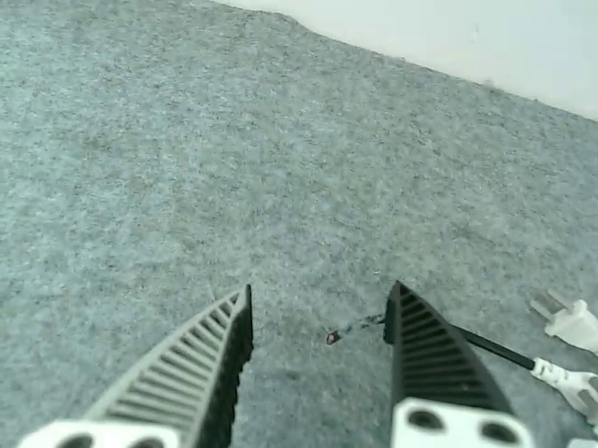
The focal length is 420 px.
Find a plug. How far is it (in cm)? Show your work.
Pixel: (572, 324)
Endpoints: (559, 338), (574, 303)
Apparent size = sqrt((574 - 559)^2 + (338 - 303)^2) = 38 px
Actual size ≈ 2.1 cm
Distance from the camera = focal length * actual size / apparent size = 420 * 2.1 / 38 = 23.2 cm
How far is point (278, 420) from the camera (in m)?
0.181
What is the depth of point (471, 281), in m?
0.243
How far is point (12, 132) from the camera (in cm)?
24.7
